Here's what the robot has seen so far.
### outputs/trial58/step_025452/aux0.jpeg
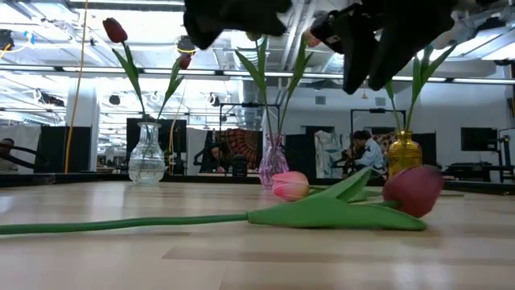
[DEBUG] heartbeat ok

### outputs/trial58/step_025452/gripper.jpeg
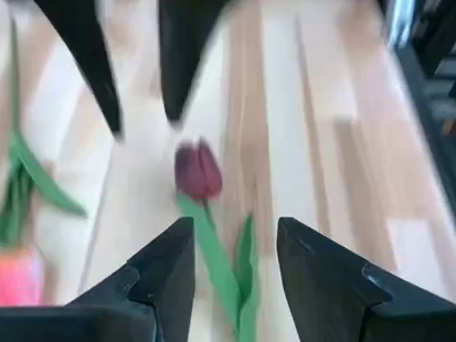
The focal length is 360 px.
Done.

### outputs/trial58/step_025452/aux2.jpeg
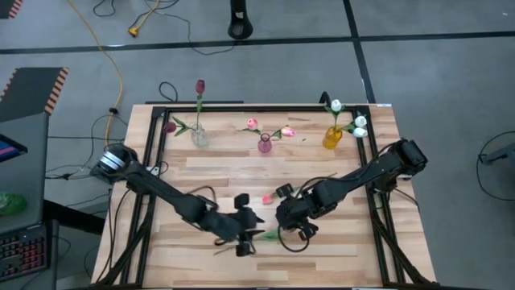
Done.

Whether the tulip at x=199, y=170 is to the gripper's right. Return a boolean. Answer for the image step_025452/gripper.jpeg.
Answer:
false
